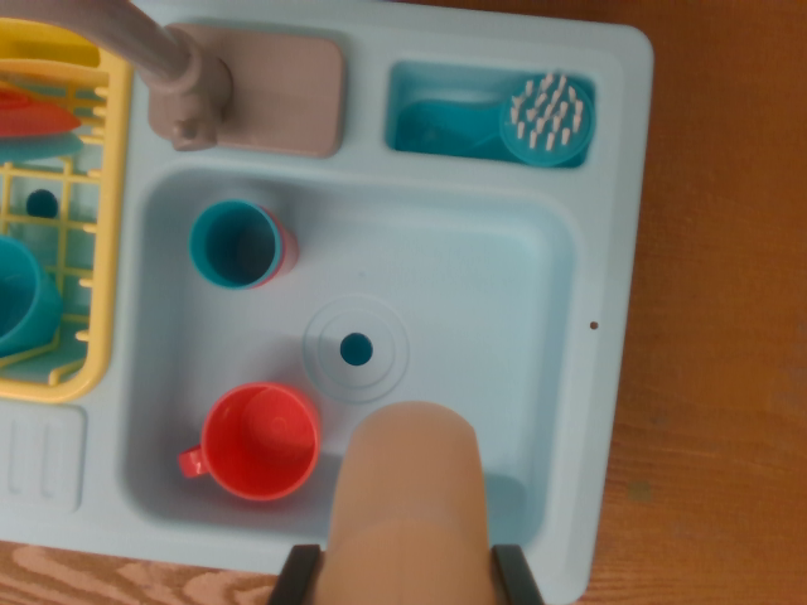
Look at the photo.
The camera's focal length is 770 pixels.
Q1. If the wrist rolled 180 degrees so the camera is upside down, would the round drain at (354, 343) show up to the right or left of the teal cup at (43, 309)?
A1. left

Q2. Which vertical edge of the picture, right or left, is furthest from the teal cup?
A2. right

